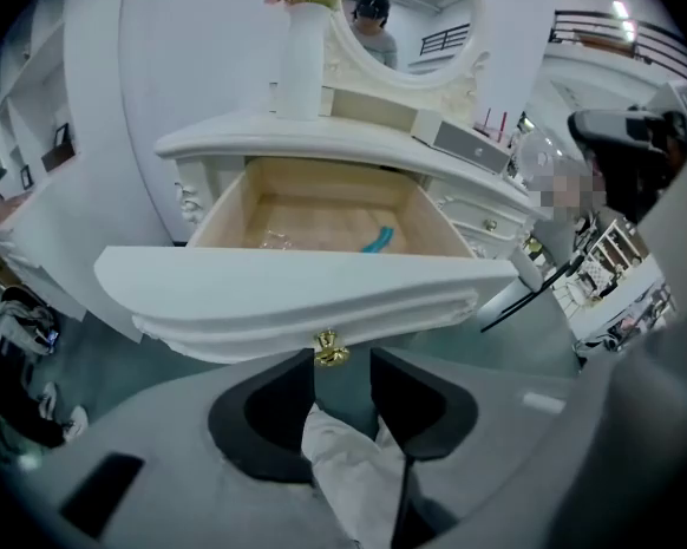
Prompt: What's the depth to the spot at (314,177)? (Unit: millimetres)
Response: roughly 321 mm

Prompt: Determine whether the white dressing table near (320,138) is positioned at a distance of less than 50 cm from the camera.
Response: yes

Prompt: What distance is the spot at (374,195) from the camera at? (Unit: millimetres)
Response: roughly 360 mm

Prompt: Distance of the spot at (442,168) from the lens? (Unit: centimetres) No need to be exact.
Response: roughly 26 cm

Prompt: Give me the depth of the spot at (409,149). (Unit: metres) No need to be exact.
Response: roughly 0.26 m

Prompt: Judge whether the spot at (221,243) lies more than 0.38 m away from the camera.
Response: no

